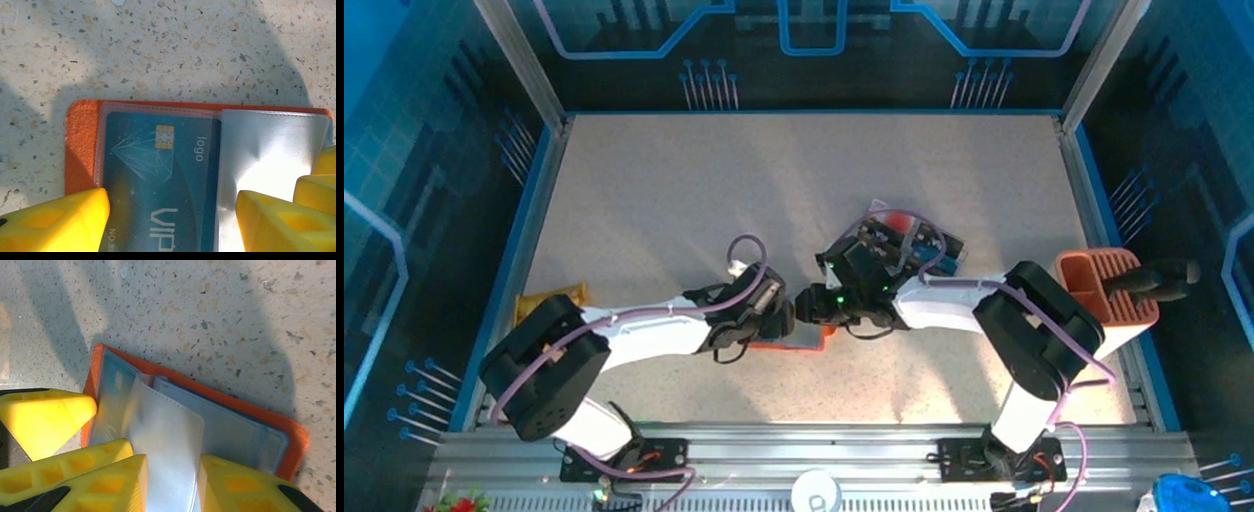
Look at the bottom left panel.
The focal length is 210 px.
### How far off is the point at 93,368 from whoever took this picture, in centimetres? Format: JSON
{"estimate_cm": 16.1}

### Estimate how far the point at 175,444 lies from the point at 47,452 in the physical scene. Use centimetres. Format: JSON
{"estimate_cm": 10.5}

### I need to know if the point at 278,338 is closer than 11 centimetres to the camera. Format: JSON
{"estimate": true}

